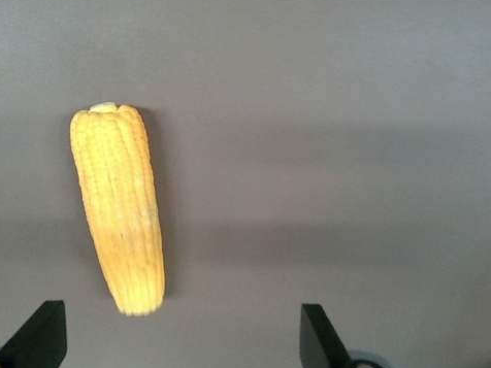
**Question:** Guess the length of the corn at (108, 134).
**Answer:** about 15.5 centimeters

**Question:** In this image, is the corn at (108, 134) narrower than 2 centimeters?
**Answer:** no

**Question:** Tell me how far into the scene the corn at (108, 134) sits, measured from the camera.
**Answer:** about 25.2 centimeters

